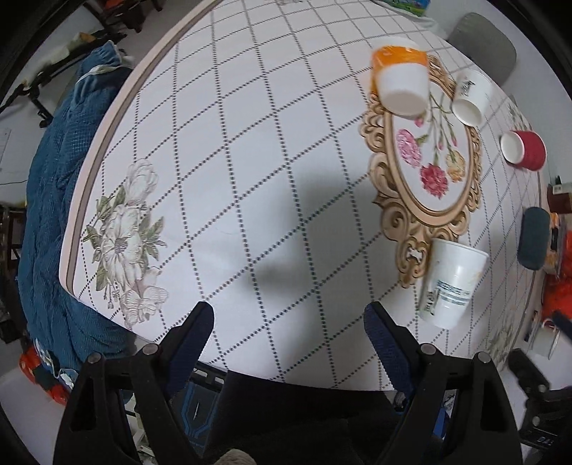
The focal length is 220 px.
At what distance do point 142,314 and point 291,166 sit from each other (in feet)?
0.77

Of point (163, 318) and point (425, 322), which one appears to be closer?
point (163, 318)

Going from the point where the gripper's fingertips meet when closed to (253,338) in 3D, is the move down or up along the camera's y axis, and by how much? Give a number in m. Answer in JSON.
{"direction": "down", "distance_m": 0.066}

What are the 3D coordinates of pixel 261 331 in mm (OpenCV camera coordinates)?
(-27, 92, 213)

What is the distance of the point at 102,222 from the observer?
19.7cm

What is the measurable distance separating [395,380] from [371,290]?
6.26 inches

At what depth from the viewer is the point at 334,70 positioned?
8.39 inches

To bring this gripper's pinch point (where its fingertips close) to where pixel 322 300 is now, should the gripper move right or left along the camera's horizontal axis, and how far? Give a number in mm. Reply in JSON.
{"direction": "right", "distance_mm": 36}

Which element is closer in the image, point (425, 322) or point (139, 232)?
point (139, 232)

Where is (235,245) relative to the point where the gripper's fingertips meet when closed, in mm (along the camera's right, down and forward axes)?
(-51, -32, 80)

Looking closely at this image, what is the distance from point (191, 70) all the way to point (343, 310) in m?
0.35

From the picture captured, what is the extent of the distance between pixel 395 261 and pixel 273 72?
0.27 m

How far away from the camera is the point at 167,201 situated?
205 millimetres

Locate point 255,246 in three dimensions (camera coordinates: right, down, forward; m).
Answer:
(-0.032, 0.004, 0.212)

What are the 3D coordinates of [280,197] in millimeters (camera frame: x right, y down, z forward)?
(-7, -44, 213)

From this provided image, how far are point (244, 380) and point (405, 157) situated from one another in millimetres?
333

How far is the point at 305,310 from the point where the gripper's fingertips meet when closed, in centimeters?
9.3

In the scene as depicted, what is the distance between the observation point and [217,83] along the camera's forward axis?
20.4cm

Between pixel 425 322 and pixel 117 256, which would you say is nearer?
pixel 117 256

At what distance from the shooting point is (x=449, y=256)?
178 millimetres

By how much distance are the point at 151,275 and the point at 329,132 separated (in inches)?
9.80

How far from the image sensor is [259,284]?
0.21 meters

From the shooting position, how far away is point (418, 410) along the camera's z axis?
0.04m

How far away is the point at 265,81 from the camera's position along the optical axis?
0.684ft

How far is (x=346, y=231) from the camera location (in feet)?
0.71
